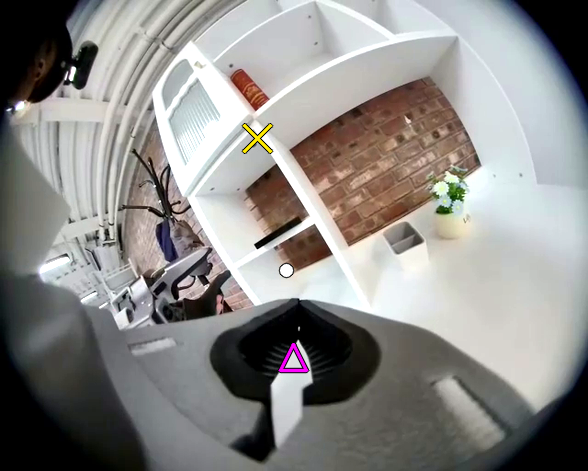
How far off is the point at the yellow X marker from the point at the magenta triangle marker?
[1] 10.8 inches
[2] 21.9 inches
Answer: [2] 21.9 inches
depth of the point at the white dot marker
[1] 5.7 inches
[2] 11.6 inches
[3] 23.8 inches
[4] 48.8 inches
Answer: [3] 23.8 inches
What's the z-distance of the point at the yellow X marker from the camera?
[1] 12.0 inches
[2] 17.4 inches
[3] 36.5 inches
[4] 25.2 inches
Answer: [1] 12.0 inches
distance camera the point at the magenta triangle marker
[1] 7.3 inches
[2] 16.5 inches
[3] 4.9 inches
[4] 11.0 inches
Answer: [4] 11.0 inches
